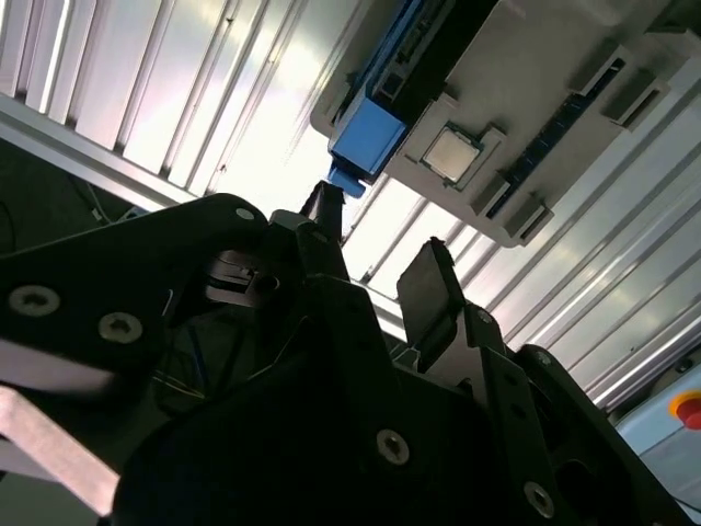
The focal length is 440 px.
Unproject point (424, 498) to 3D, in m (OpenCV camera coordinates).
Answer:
(0.011, 0.033, 0.060)

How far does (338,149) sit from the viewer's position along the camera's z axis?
0.190 metres

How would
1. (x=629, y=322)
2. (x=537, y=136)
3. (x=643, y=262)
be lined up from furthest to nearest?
(x=629, y=322)
(x=643, y=262)
(x=537, y=136)

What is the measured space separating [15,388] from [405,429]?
57 mm

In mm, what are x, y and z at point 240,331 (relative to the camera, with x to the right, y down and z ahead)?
(-358, 234, 1443)

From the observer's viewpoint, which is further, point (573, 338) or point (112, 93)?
point (573, 338)

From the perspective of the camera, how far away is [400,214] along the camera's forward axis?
1.240 feet

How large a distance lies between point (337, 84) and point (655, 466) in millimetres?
522

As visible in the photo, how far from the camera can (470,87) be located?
0.316m

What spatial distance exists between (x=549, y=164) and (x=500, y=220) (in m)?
0.058

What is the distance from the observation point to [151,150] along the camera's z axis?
35.6 centimetres

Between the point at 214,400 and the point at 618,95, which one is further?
the point at 618,95

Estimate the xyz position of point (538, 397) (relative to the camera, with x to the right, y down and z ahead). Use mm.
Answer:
(47, 34, 107)

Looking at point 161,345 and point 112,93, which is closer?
point 161,345

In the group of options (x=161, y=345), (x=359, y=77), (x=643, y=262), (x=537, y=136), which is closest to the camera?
(x=161, y=345)

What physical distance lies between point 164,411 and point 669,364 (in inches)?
20.93

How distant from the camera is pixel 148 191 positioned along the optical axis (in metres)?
0.375

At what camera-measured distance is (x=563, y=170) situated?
1.136 feet

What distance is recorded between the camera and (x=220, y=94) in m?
0.334

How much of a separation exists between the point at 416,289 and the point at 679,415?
42.7cm

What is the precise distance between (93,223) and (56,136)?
1.105 meters

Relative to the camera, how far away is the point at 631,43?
0.985ft

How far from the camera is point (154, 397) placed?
0.226 feet
